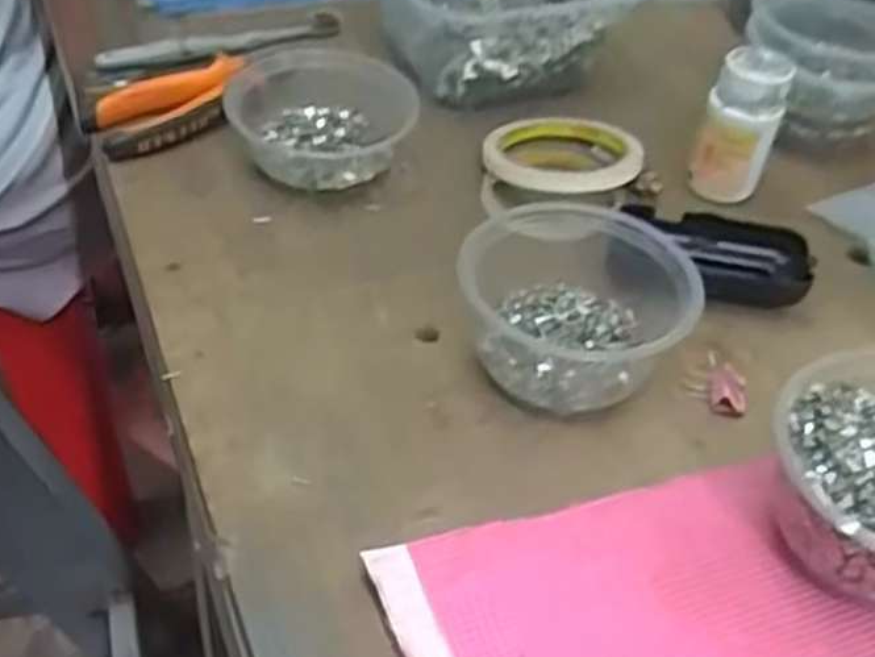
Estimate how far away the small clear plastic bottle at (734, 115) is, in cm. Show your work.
Edge pixels: (767, 48), (710, 202)
True size ≈ 9.9 cm
Size in the image = sqrt((767 - 710)^2 + (202 - 48)^2) = 164 px
Focal length ≈ 1050 px
Depth = focal length * true size / size in the image = 1050 * 9.9 / 164 = 63.4 cm
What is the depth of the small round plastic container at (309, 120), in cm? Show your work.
Edge pixels: (224, 111), (420, 111)
True size ≈ 12.4 cm
Size in the image = 420 - 224 = 196 px
Depth = focal length * true size / size in the image = 1050 * 12.4 / 196 = 66.4 cm
